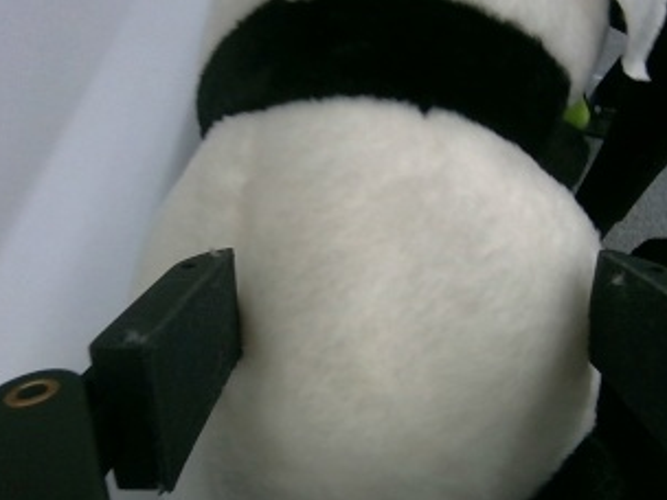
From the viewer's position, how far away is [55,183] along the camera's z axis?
22.3 centimetres

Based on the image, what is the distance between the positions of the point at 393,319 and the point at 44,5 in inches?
11.00

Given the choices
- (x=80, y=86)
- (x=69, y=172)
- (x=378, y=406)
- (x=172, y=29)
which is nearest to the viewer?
(x=378, y=406)

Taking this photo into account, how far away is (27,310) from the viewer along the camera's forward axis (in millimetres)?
196

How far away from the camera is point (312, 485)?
0.386 feet

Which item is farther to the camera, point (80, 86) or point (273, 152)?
point (80, 86)

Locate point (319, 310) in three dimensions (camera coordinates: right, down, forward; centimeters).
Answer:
(-0.3, 1.5, 11.6)

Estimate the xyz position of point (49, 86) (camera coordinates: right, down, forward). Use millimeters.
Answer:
(-141, -82, 248)

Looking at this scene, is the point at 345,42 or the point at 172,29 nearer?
the point at 345,42

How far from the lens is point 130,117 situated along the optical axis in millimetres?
246

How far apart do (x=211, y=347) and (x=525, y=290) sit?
2.88 inches

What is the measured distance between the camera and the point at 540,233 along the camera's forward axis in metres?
0.116

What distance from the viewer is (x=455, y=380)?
0.366 feet

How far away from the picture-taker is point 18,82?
0.247m

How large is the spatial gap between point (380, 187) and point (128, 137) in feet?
0.559

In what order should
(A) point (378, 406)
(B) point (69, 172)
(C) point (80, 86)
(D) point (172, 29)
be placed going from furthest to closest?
(D) point (172, 29) > (C) point (80, 86) > (B) point (69, 172) > (A) point (378, 406)

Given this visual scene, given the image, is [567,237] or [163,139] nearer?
[567,237]

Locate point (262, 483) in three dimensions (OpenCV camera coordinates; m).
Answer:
(-0.018, 0.060, 0.123)

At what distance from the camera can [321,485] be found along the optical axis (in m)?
0.117

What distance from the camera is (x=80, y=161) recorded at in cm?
23.1

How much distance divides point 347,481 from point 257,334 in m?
0.042

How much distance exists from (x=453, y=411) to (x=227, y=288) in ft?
0.199
